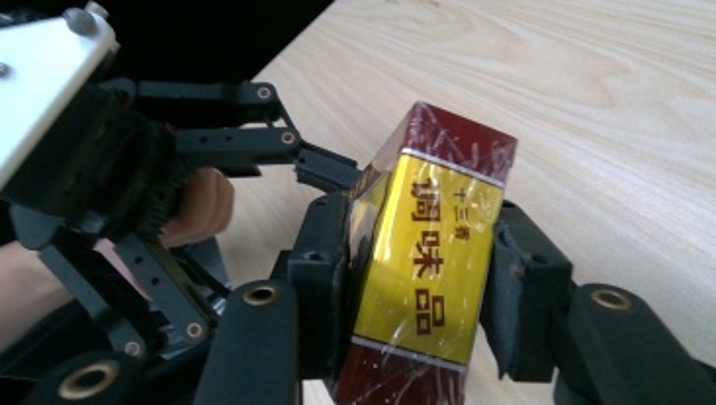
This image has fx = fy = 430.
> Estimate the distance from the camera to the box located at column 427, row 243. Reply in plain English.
The camera depth at the box located at column 427, row 243 is 0.081 meters.
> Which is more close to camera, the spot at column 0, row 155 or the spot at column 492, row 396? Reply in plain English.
Comparing how far the spot at column 0, row 155 and the spot at column 492, row 396 are from the camera, the nearer is the spot at column 0, row 155.
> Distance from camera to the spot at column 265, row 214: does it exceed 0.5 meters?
no
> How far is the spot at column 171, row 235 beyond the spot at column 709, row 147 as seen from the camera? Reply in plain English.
How much farther the spot at column 171, row 235 is than the spot at column 709, row 147 from the camera: 0.039 meters.
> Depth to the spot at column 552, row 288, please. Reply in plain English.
The estimated depth of the spot at column 552, row 288 from the camera is 0.071 meters.
